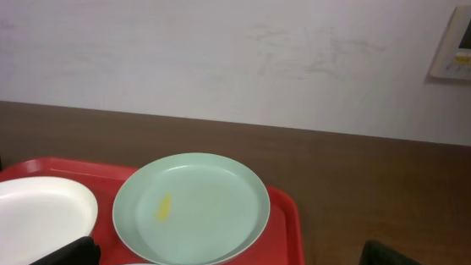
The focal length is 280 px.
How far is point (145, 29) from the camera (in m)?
0.55
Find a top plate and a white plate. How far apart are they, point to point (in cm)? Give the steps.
Top plate: pixel (191, 206), depth ≈ 35.3 cm
White plate: pixel (25, 215), depth ≈ 32.8 cm
Offset in the image plane ≈ 19.8 cm
Depth offset = 35.3 - 32.8 = 2.5 cm
Total distance = √(offset in the image plane² + depth offset²) = √(19.8² + 2.5²) = 20.0 cm
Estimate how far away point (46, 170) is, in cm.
41.2
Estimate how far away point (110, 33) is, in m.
0.56
